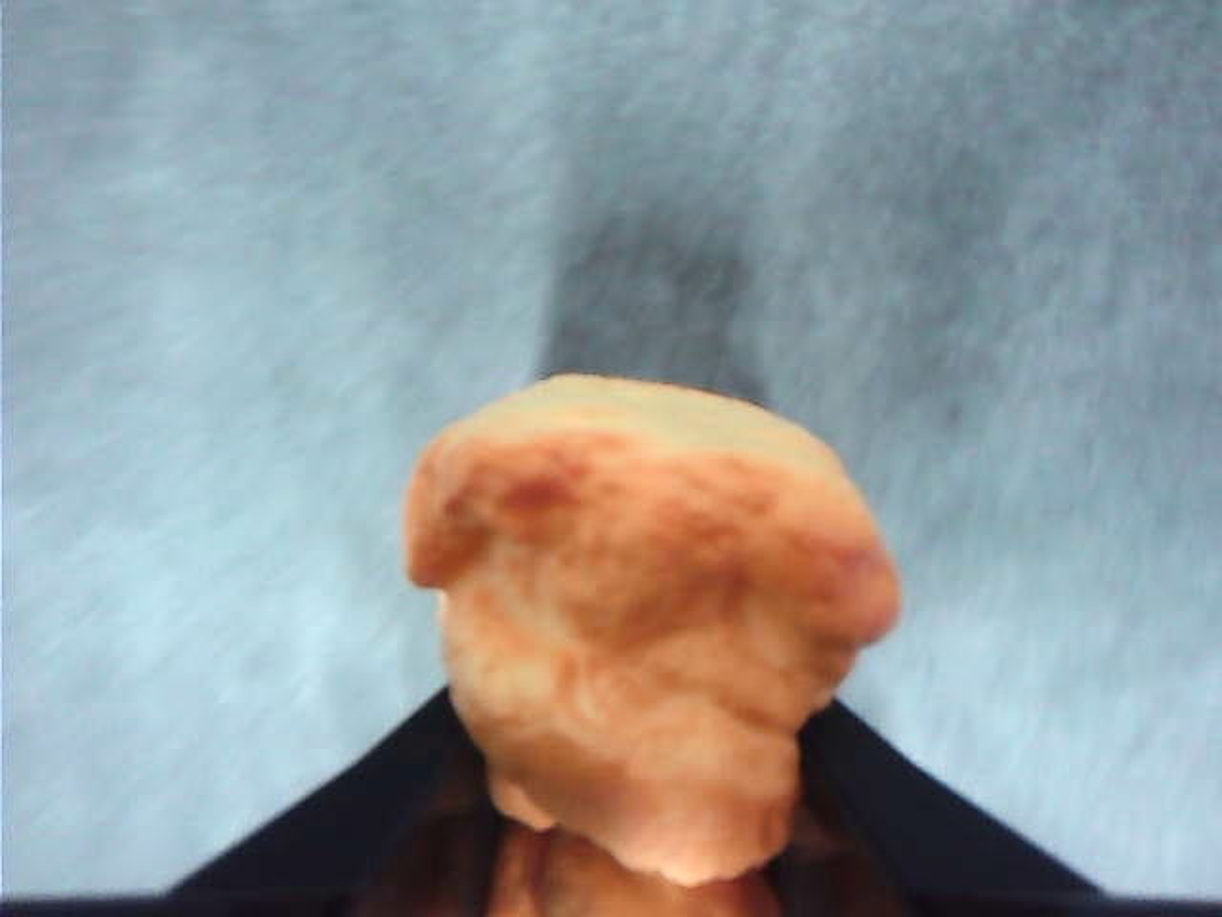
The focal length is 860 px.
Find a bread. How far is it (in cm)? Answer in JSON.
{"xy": [650, 640], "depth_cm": 7.9}
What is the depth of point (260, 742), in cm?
16.4
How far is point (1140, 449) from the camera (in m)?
0.12
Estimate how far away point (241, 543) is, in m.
0.15
